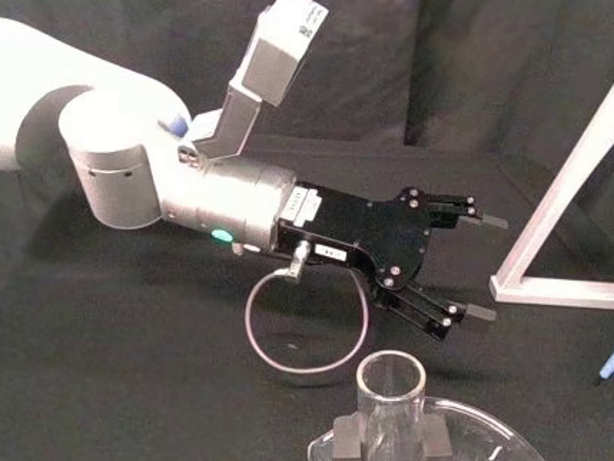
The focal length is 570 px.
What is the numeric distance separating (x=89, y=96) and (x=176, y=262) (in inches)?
7.20

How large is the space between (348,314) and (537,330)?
0.165 meters

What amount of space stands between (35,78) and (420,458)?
369 millimetres

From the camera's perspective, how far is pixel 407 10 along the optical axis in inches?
27.81

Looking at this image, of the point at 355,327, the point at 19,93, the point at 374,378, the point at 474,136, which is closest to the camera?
the point at 374,378

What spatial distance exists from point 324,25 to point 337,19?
1.8cm

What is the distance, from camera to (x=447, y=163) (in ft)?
2.491

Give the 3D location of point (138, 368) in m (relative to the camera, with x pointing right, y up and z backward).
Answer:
(-0.120, -0.099, -0.406)

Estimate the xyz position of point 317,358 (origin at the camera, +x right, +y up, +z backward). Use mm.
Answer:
(8, -97, -424)

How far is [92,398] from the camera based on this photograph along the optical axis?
0.381 m

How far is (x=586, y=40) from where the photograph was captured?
727mm

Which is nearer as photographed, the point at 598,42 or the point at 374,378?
the point at 374,378

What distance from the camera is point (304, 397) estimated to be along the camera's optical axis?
0.391 meters

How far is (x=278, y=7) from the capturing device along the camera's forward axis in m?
0.270

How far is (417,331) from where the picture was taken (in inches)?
18.22

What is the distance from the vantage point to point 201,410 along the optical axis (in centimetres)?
37.7

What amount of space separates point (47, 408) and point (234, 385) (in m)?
0.120

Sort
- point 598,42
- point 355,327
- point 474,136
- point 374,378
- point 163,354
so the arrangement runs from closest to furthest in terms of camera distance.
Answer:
point 374,378 < point 163,354 < point 355,327 < point 598,42 < point 474,136

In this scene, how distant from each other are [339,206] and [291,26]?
0.465ft

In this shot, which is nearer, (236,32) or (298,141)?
(236,32)

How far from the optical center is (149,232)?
1.828 ft

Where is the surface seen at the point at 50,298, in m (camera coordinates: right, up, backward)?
(-0.206, -0.055, -0.466)

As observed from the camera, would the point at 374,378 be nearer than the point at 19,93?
Yes
